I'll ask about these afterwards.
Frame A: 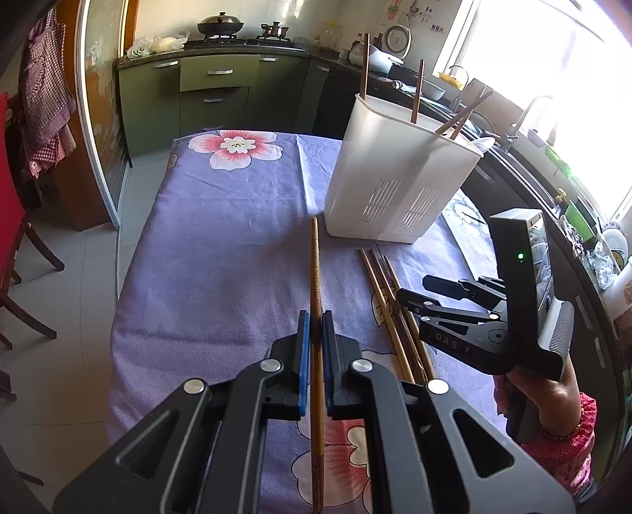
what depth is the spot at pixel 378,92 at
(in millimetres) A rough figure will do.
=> 925
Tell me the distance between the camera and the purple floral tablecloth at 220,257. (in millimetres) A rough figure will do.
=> 235
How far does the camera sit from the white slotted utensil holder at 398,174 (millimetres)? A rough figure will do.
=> 216
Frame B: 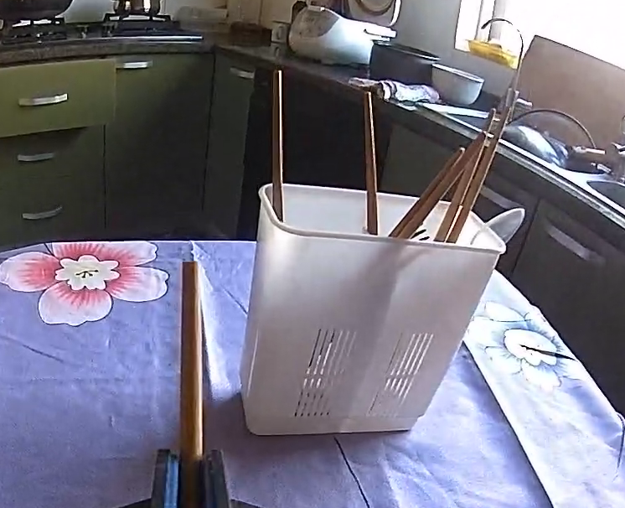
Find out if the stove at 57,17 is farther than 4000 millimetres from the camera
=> no
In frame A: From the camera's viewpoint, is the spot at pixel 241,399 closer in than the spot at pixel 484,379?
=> yes
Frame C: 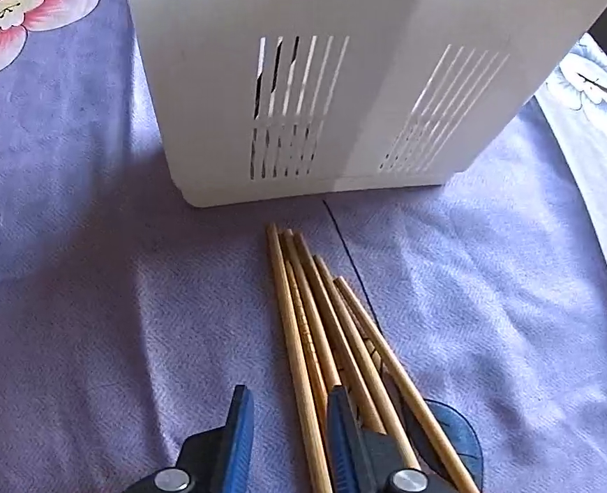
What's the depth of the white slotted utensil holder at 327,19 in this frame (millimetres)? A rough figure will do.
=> 96
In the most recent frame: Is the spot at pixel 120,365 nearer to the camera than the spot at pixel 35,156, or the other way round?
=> spot at pixel 120,365
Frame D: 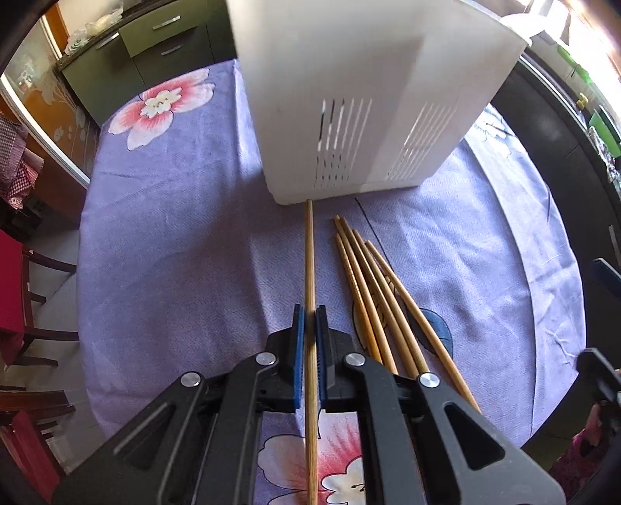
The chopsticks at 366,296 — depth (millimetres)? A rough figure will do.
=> 154
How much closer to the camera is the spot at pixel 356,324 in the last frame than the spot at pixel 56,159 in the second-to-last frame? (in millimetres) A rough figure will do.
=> 31
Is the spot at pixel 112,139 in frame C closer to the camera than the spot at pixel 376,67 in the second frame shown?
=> yes
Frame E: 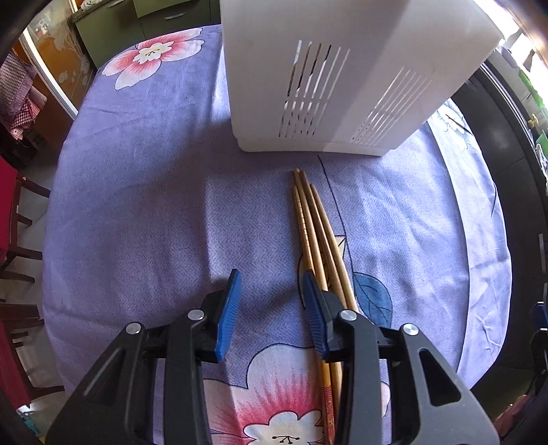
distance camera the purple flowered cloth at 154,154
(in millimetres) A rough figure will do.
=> 145
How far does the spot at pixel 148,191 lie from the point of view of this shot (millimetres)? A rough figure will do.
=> 137
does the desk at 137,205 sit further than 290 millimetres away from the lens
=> no
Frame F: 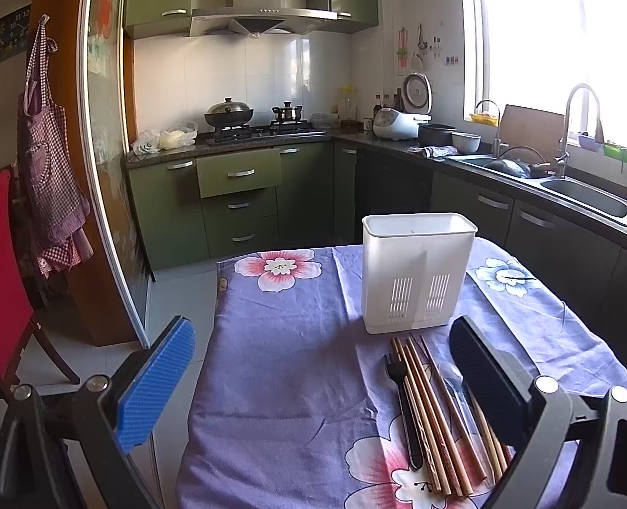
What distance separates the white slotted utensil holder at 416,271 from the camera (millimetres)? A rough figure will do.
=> 368
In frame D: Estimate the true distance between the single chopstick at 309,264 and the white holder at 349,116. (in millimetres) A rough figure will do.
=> 84
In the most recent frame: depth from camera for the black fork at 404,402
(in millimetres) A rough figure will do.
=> 315
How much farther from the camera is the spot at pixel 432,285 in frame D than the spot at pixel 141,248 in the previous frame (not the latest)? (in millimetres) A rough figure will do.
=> 33
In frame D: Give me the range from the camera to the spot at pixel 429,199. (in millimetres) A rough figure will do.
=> 184
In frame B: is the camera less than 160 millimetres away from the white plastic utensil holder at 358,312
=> no
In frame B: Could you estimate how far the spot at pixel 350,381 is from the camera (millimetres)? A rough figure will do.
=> 320
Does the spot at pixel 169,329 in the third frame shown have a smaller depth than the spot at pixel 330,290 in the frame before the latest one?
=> no
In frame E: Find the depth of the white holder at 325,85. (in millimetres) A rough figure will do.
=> 87
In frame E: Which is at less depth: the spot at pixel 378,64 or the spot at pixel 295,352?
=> spot at pixel 378,64
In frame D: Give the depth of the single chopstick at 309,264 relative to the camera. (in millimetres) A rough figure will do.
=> 139
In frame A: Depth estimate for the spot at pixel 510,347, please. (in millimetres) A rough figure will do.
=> 112
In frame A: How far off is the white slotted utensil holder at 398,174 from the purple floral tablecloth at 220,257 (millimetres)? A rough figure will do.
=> 196
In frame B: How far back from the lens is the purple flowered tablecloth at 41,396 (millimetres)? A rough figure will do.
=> 315
